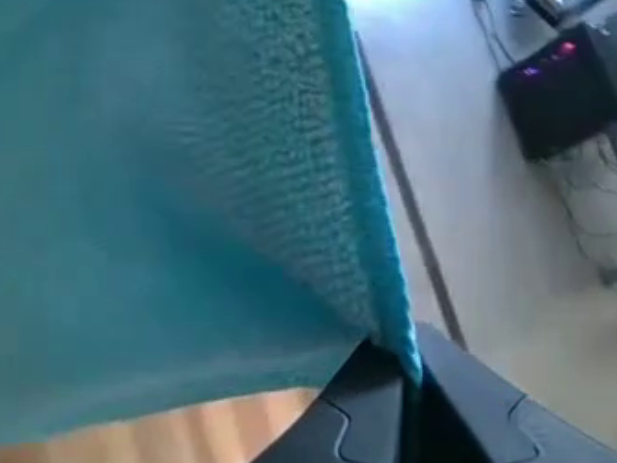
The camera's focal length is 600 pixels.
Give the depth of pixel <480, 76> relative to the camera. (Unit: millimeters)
~2803 mm.
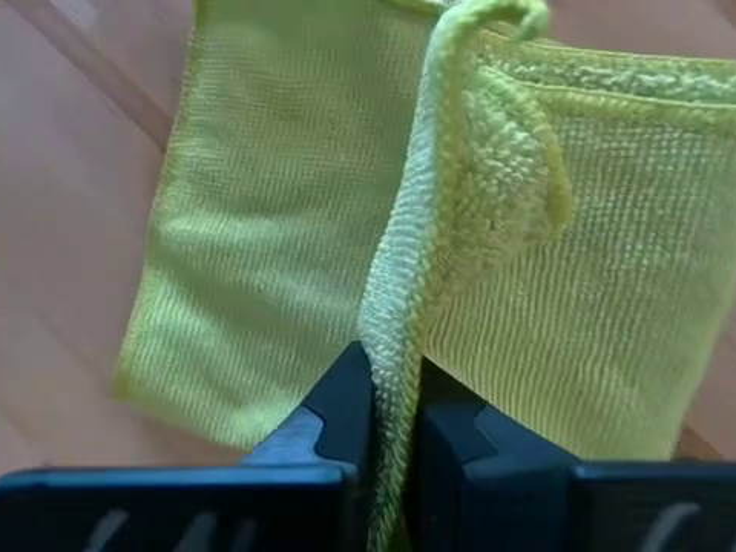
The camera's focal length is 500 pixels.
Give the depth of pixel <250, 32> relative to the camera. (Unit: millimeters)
~155 mm.
